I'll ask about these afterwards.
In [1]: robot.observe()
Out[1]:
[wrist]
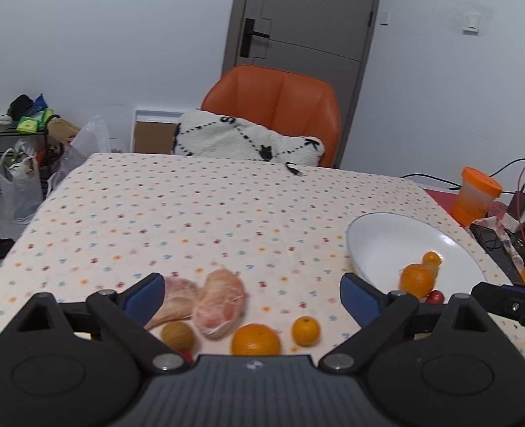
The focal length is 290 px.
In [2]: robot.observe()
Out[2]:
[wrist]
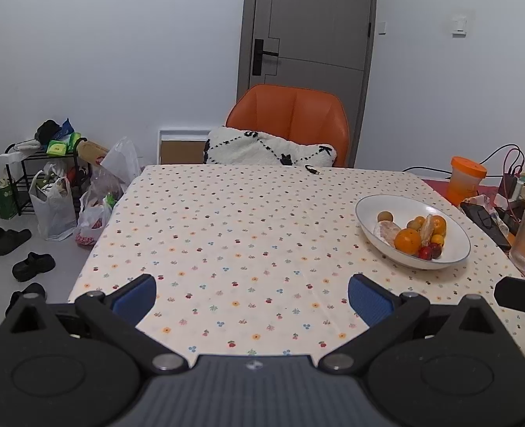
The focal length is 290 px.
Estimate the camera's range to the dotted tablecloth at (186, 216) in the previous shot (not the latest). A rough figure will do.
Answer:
37 centimeters.
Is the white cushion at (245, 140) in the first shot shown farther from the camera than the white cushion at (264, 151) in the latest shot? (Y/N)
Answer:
N.
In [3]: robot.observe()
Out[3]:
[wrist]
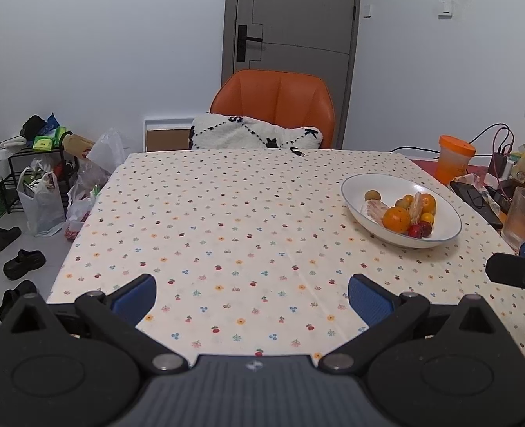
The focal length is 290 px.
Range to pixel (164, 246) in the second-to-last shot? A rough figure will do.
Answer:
39 centimeters.
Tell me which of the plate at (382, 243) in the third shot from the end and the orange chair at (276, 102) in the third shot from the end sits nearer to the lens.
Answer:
The plate.
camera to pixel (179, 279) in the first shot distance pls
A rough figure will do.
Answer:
25 centimeters.
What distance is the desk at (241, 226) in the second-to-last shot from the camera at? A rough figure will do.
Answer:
45 centimeters.
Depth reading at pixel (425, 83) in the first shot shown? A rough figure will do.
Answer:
114 centimeters.
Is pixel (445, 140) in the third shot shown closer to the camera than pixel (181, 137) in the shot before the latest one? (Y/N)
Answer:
Y.
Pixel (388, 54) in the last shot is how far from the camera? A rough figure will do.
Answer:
138 centimeters.
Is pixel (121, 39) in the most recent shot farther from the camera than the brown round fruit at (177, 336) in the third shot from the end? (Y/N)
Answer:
Y.
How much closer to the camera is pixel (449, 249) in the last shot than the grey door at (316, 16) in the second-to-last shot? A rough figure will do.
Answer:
115 centimeters.
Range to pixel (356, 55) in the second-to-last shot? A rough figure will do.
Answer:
169 centimeters.
